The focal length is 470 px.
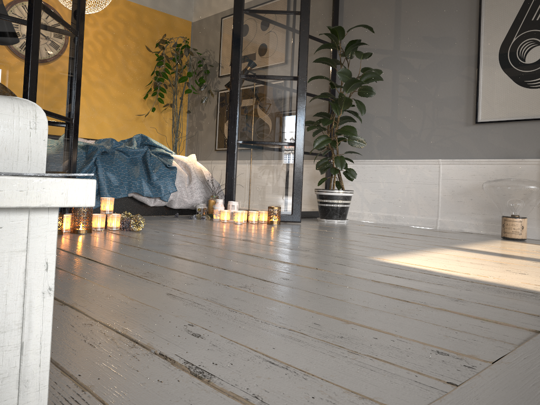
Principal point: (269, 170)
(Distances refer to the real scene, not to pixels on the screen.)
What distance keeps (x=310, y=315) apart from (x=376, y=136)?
11.5 feet

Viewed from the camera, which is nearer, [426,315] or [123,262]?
[426,315]

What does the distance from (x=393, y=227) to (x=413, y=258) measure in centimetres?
184

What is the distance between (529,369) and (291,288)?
730 millimetres

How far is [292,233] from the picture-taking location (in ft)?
10.2

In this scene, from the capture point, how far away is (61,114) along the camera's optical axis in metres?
2.77

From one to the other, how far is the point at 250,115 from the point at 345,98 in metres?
0.79

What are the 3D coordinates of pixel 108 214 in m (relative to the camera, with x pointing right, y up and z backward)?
(-0.95, -0.26, -2.75)

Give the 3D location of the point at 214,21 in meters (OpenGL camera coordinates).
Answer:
(-0.76, 2.05, -6.44)

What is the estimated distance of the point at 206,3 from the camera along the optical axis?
21.6 ft

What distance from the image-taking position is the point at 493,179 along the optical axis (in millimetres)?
3709

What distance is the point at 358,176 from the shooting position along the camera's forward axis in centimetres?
462

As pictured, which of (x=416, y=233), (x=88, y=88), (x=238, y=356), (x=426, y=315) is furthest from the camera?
(x=88, y=88)

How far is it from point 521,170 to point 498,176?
6.9 inches

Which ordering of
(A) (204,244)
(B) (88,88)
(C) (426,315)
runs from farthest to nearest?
(B) (88,88)
(A) (204,244)
(C) (426,315)

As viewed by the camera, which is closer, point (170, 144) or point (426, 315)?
point (426, 315)

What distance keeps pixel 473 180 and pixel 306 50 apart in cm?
174

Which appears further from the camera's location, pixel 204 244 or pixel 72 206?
pixel 204 244

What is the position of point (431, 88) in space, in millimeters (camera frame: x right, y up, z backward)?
(1424, 723, -4124)

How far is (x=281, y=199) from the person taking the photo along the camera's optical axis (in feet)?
12.7

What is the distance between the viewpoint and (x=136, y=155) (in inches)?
157

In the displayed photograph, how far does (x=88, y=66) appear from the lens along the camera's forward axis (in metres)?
5.74

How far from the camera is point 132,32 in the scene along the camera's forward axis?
615cm
